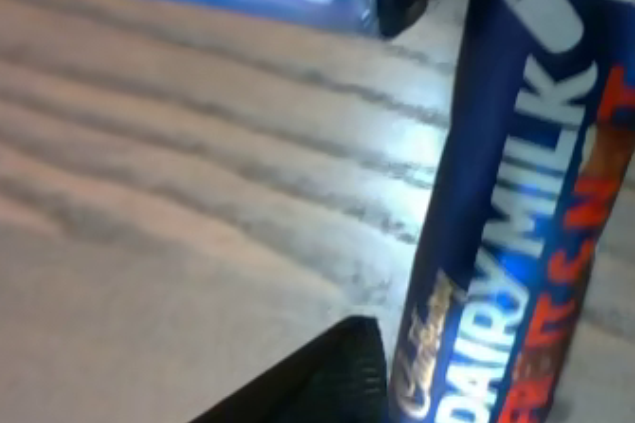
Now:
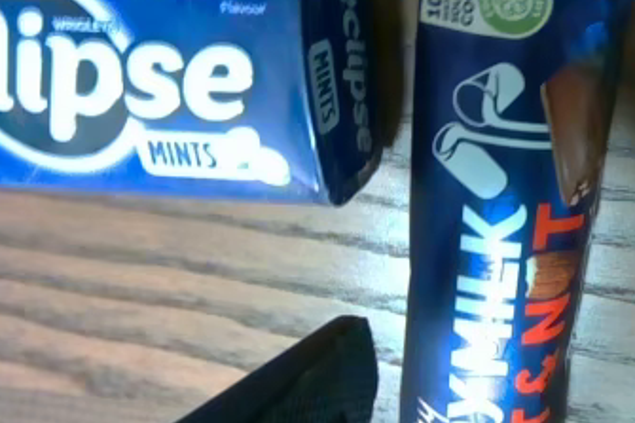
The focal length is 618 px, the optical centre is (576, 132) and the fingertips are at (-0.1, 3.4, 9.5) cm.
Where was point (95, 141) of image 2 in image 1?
out of view
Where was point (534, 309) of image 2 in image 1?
[583, 186]
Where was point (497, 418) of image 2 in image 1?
[521, 300]
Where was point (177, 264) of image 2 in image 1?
[176, 101]
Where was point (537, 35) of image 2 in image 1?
out of view
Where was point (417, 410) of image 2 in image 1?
[434, 285]
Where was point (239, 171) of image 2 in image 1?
out of view
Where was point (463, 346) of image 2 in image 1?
[497, 218]
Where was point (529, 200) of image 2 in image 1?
[604, 60]
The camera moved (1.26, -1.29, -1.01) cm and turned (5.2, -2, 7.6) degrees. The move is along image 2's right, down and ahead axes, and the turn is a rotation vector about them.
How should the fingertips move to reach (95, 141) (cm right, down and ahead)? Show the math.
Same point in image 1: out of view, so can't triangulate
Depth by eye ≈ 9.0 cm
Right of the camera = (x - centre x) * depth / focal length = (95 - 576) * 9.0 / 618 = -7.0 cm
Down from the camera = (y - centre y) * depth / focal length = (141 - 132) * 9.0 / 618 = 0.1 cm
Offset = (right, down, depth) - fingertips = (-7.0, 0.1, 9.0) - (-0.1, 3.4, 9.5) = (-6.9, -3.3, -0.5) cm
Between the fingers? no
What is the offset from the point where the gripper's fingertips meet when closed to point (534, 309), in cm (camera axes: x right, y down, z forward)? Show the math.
Same point in image 1: (583, 186)
Lens distortion: small
Without the rotation = (583, 186) rotated by (-5.2, 2, -7.6) degrees = (616, 240)
Shift in x = 616 - 534 = 82 px
Pixels from centre = 616 - 576 = 40 px
Depth = (focal length * move right - pixels from centre * move ahead) / shift = (618 * 1.26 - 40 * (-1.01)) / 82 = (778.68 - (-40.4)) / 82 = 819.08 / 82 = 10.0 cm
Right of the camera = (x - centre x) * depth / focal length = (534 - 576) * 10.0 / 618 = -0.7 cm
Down from the camera = (y - centre y) * depth / focal length = (309 - 132) * 10.0 / 618 = 2.9 cm
Offset = (right, down, depth) - fingertips = (-0.7, 2.9, 10.0) - (-0.1, 3.4, 9.5) = (-0.6, -0.5, 0.5) cm
Between the fingers? maybe
